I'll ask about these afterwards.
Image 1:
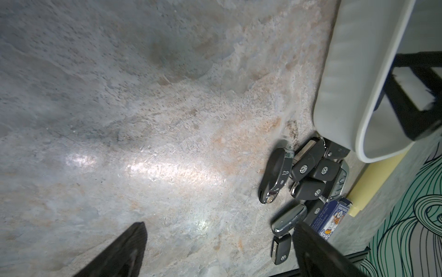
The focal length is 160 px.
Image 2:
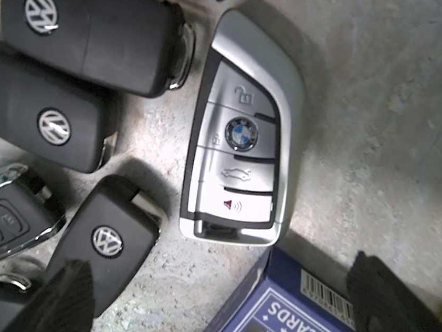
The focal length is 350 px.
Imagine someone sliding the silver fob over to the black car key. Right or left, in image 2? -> left
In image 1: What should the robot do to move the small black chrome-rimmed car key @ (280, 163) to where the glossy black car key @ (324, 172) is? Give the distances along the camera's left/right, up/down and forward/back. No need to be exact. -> right 88 mm, down 20 mm, forward 47 mm
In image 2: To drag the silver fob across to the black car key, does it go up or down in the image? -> up
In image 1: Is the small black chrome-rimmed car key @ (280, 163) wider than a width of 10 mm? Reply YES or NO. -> YES
